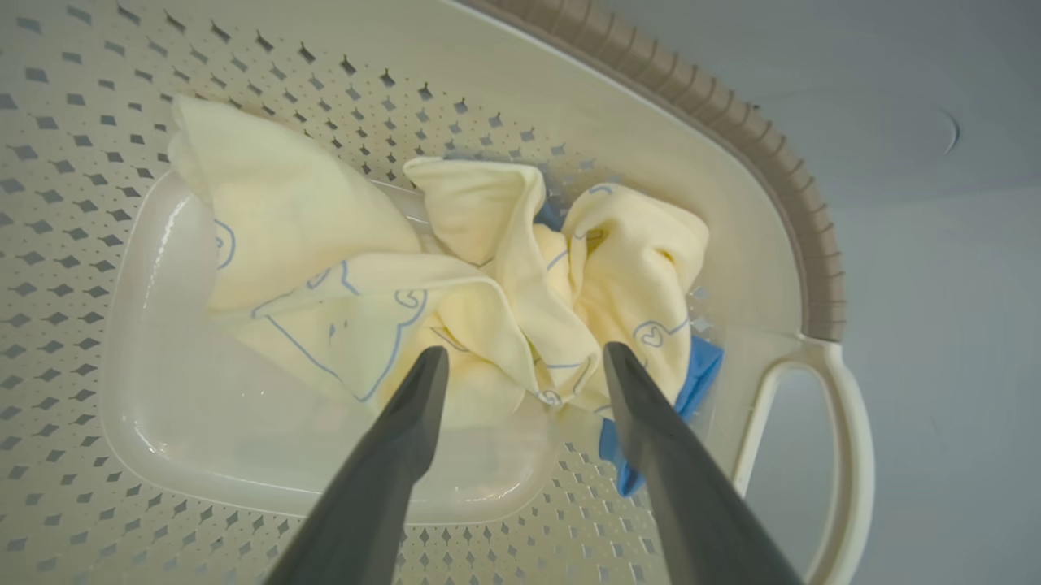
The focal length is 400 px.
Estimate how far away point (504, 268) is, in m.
0.150
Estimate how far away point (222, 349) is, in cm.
18.7
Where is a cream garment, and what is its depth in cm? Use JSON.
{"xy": [345, 293], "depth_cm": 12.9}
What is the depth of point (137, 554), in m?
0.175
